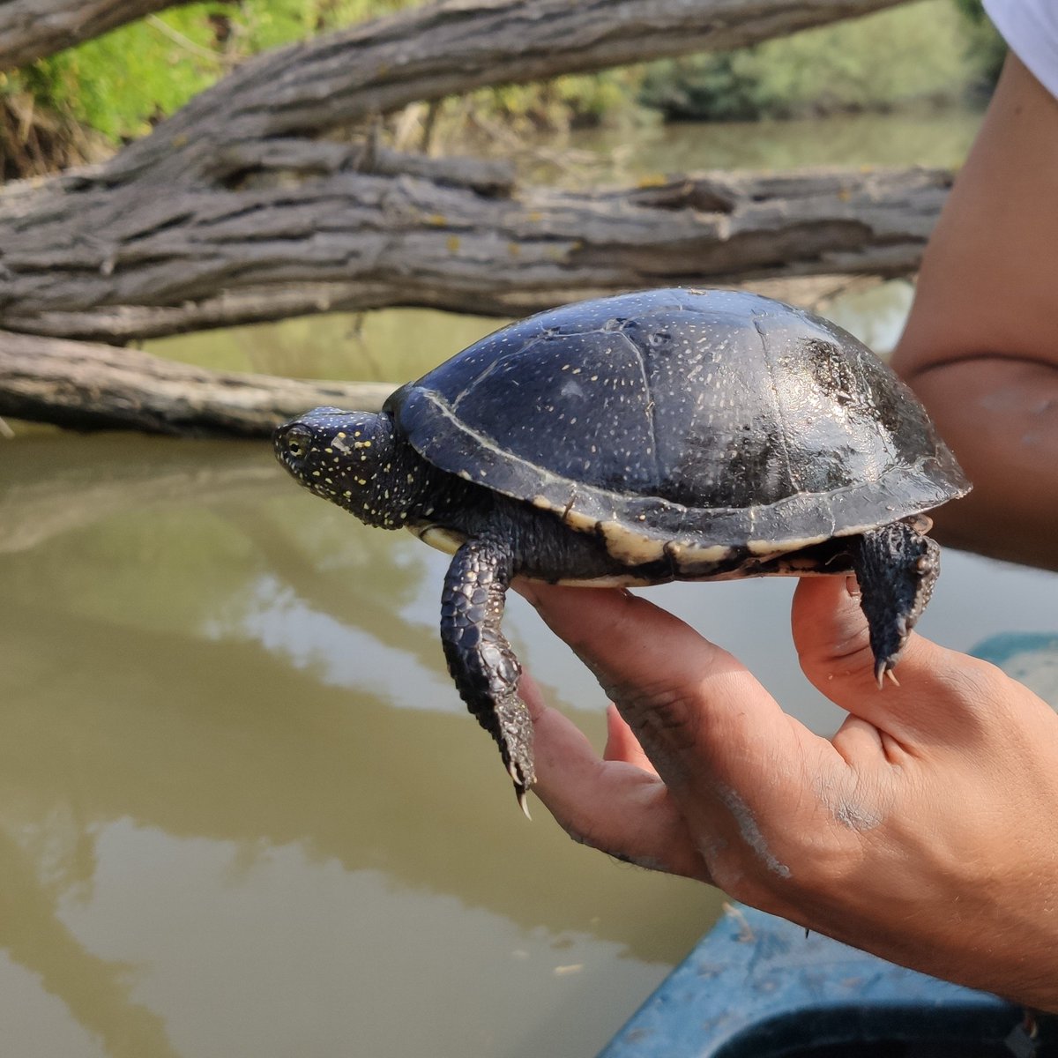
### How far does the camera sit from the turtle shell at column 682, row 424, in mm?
approximately 356 mm

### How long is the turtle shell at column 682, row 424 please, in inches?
approximately 5.5 in

